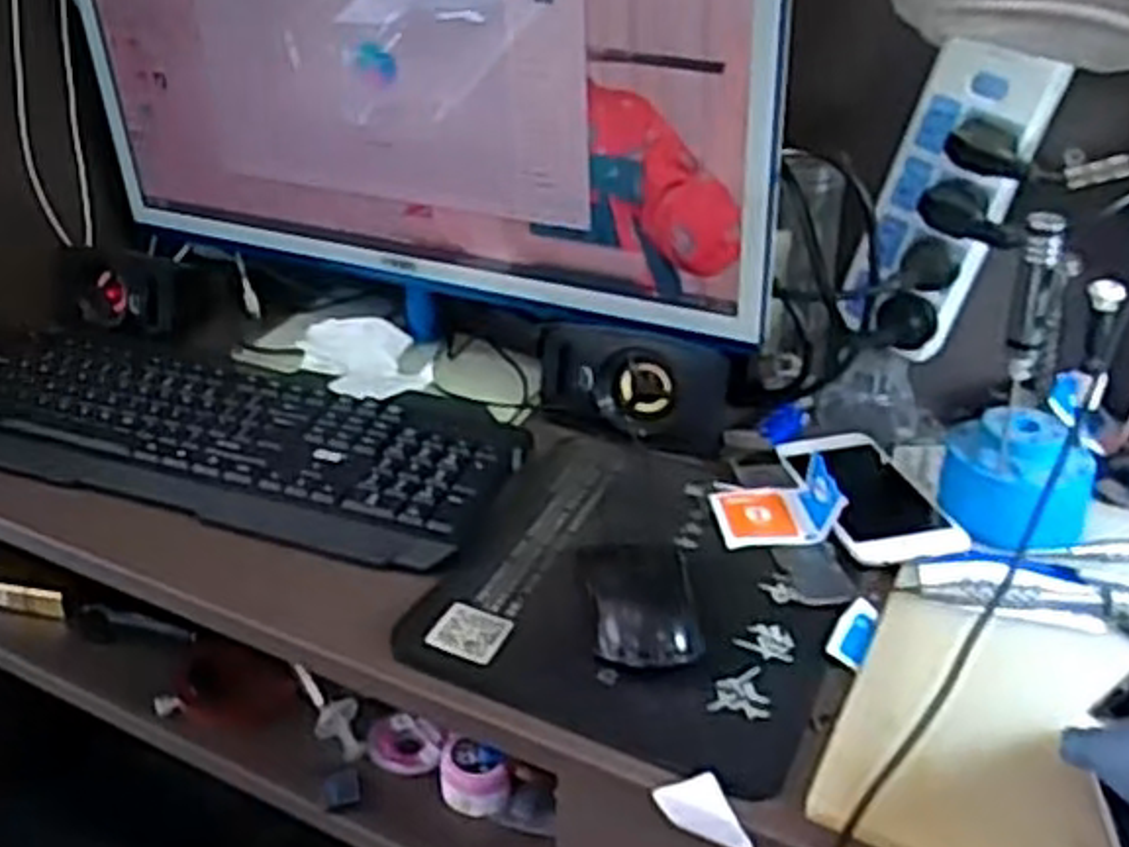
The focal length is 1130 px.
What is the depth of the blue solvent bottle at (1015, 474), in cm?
64.3
